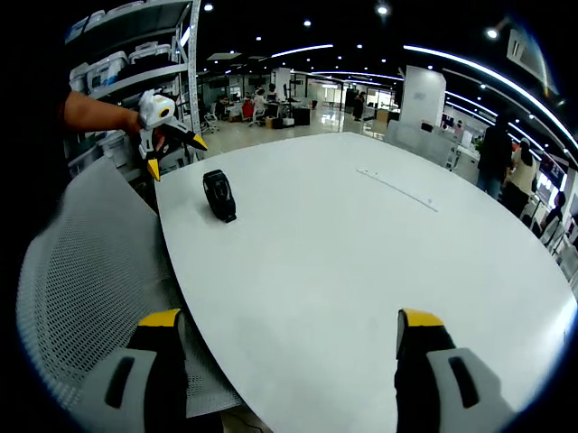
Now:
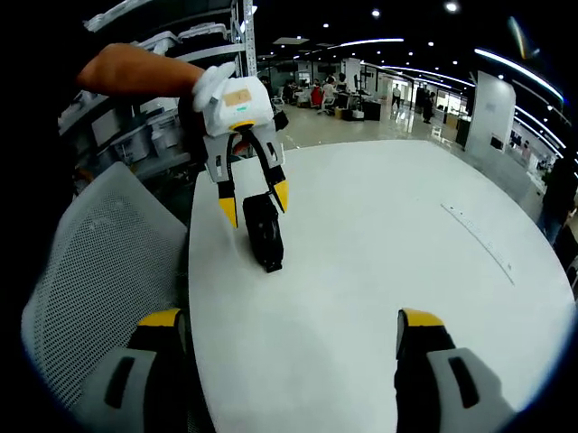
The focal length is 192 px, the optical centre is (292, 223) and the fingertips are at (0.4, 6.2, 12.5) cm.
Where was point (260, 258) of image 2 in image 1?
[219, 214]
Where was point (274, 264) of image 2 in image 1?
[230, 217]
